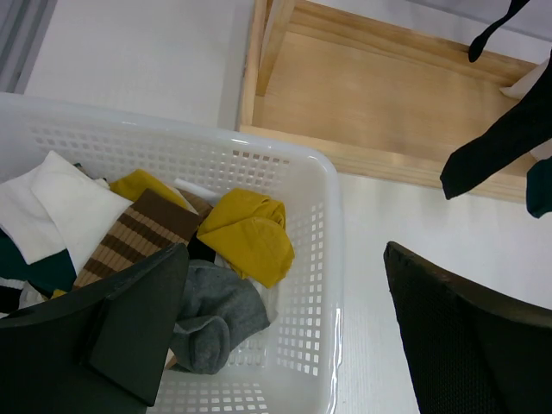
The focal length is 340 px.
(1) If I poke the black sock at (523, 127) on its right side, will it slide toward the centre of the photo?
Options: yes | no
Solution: yes
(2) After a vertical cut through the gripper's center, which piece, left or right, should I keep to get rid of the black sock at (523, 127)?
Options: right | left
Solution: left
